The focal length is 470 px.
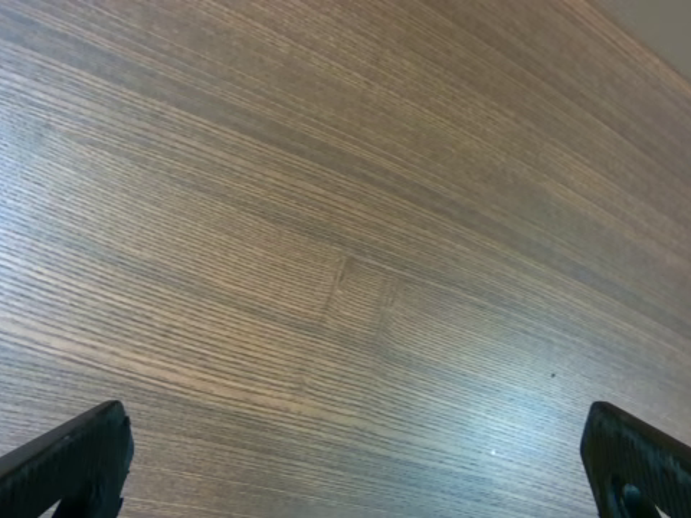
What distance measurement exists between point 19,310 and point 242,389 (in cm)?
10.9

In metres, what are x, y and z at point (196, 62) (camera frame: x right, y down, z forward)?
(-0.081, -0.107, 0.257)

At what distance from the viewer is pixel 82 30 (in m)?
0.24

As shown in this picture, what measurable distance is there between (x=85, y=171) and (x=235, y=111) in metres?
0.08

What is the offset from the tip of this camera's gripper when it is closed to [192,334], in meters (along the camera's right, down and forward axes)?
(-0.081, 0.005, 0.146)

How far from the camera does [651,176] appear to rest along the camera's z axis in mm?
387

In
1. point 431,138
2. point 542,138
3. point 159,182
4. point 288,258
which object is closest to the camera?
point 159,182

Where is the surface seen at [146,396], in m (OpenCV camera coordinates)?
(-0.097, 0.067, 0.231)

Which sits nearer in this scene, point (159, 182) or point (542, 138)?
point (159, 182)

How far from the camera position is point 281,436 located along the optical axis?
0.25 meters

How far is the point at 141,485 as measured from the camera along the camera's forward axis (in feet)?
0.74

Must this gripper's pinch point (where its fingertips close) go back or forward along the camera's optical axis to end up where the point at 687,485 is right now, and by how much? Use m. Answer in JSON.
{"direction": "back", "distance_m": 0.031}

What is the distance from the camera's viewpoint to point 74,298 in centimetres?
22.4

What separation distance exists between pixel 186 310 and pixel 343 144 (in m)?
0.13

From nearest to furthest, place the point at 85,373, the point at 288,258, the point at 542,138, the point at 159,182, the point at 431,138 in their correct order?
the point at 85,373
the point at 159,182
the point at 288,258
the point at 431,138
the point at 542,138

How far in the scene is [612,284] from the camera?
0.36 m

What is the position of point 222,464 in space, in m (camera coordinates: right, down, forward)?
(-0.063, 0.105, 0.240)

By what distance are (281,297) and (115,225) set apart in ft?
0.30

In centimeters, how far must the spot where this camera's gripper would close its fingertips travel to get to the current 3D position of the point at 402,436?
19.9

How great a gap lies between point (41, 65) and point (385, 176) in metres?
0.19

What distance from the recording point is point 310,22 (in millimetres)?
284

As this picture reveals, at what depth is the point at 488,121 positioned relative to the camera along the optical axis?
1.074 feet

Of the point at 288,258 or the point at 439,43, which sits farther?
the point at 439,43

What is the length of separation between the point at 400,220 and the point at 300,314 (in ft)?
0.28

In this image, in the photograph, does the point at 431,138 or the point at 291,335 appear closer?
the point at 291,335

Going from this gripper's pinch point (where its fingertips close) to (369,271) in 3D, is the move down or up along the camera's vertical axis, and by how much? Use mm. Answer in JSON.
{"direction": "up", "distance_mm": 27}

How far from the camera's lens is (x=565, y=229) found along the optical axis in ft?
1.13
